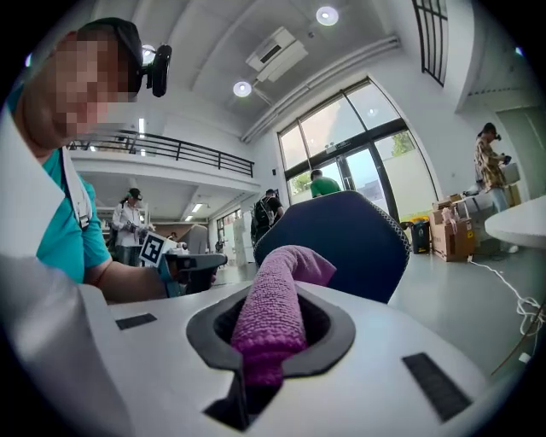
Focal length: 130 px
How far from the camera would you say the surface at column 345, row 258 is?
a. 0.29m
b. 0.46m
Answer: a
Need depth of the surface at column 381, row 270 from the camera.
a. 0.31m
b. 0.16m
c. 0.22m
Answer: c
The surface at column 345, row 258 to the surface at column 334, row 105, how far?
a. 0.99m
b. 9.22m
c. 2.09m
d. 4.39m
Answer: d
depth from camera for the surface at column 190, row 108
a. 1.76m
b. 1.02m
c. 0.59m
d. 3.04m
Answer: d
